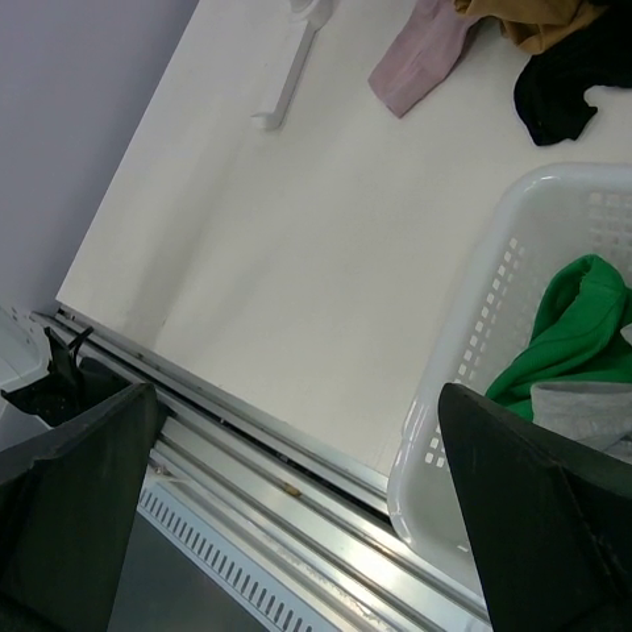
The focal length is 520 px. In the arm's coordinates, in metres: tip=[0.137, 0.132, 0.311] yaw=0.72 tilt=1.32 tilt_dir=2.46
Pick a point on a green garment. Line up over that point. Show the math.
Green garment: pixel (574, 329)
Going straight down, the gripper lands at: (524, 478)
Gap right in the picture ≈ 0.057 m
Gap up in the picture ≈ 0.087 m
Picture right, in the arm's axes = (cos(yaw), sin(yaw)) = (cos(0.72), sin(0.72)) = (0.752, 0.659)
Picture up, in the arm's axes = (-sin(yaw), cos(yaw)) = (-0.659, 0.752)
Move = gap right × picture right + gap up × picture up = 0.057 × (0.752, 0.659) + 0.087 × (-0.659, 0.752) = (-0.014, 0.103) m
Target = tip + move = (0.137, 0.132) + (-0.014, 0.103) = (0.123, 0.235) m
Length of the move = √((-0.014)² + 0.103²) = 0.104 m
Lined up already (within 0.02 m)? 0.104 ≥ 0.02, so no
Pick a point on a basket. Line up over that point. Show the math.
Basket: pixel (508, 263)
Going straight down, the gripper lands at: (524, 478)
Gap right in the picture ≈ 0.030 m, ignoring height (the point only appears left of the landing spot because of the viewpoint)
Gap up in the picture ≈ 0.131 m
Picture right, in the arm's axes = (cos(yaw), sin(yaw)) = (cos(0.72), sin(0.72)) = (0.752, 0.659)
Picture up, in the arm's axes = (-sin(yaw), cos(yaw)) = (-0.659, 0.752)
Move = gap right × picture right + gap up × picture up = 0.030 × (0.752, 0.659) + 0.131 × (-0.659, 0.752) = (-0.064, 0.118) m
Target = tip + move = (0.137, 0.132) + (-0.064, 0.118) = (0.073, 0.250) m
Length of the move = √((-0.064)² + 0.118²) = 0.134 m
Lined up already (within 0.02 m)? 0.134 ≥ 0.02, so no
